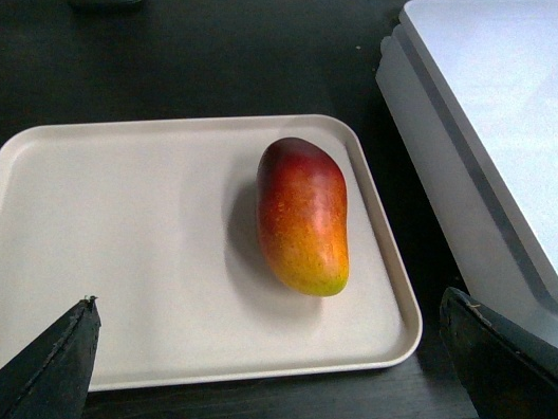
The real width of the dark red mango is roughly 5.7 cm.
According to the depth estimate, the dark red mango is 26.2 cm from the camera.
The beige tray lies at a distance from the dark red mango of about 14.5 cm.
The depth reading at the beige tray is 31.9 cm.
